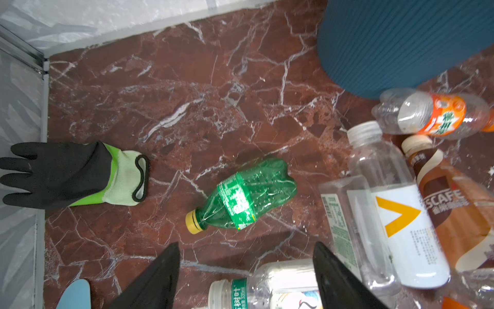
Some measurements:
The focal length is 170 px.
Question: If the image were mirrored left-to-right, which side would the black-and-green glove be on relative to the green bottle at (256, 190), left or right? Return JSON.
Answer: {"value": "right"}

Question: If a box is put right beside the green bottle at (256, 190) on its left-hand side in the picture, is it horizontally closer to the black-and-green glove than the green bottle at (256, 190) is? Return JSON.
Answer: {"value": "yes"}

